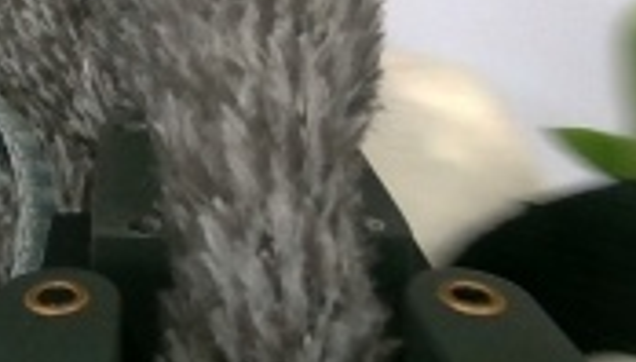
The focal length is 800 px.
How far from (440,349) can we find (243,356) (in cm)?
1.7

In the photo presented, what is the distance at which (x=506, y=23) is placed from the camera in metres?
0.31

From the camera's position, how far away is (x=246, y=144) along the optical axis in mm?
79

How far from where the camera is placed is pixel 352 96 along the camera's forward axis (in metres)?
0.08

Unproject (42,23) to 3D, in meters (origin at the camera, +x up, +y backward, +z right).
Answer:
(0.024, -0.115, -0.042)

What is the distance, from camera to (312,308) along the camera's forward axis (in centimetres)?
7.4

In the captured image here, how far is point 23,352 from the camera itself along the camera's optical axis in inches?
2.49

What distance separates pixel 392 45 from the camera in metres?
0.32

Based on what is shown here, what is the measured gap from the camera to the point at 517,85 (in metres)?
0.30

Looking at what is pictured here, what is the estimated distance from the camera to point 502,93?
0.30 meters

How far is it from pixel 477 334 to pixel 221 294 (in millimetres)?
22

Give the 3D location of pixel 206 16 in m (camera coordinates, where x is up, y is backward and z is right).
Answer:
(0.017, -0.081, -0.012)

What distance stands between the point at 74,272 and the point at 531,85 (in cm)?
25.1

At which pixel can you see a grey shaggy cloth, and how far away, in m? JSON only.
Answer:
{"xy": [202, 16], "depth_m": 0.082}
